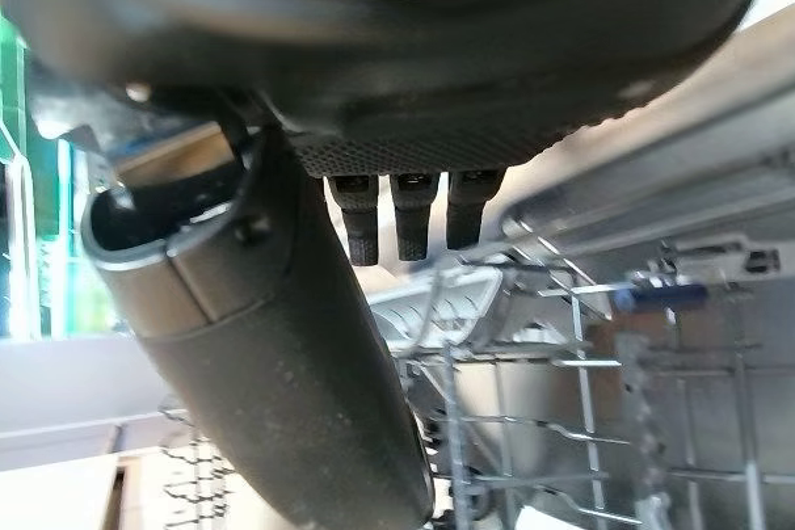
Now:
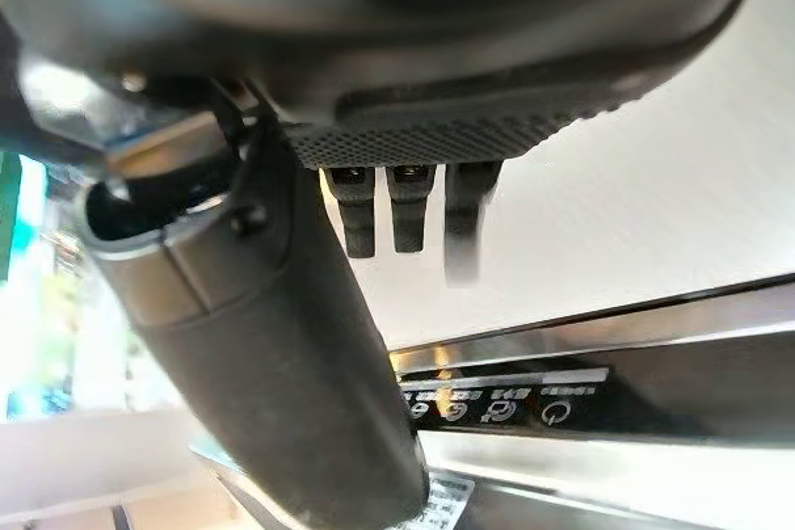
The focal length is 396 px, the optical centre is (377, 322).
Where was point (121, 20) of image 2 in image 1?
on the gripper
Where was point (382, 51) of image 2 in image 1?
on the gripper
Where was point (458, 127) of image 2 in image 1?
on the gripper
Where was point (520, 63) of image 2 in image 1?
on the gripper
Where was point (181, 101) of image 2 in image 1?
on the gripper
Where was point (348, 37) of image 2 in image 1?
on the gripper
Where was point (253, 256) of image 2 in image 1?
on the gripper
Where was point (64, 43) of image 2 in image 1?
on the gripper
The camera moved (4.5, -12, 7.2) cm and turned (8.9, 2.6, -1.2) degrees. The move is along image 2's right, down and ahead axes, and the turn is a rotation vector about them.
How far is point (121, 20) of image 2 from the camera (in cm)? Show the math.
In image 1: it moves with the camera, so can't triangulate
Depth by eye ≈ 4.4 cm
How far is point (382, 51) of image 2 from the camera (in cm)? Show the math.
In image 1: it moves with the camera, so can't triangulate
Depth by eye ≈ 4.9 cm
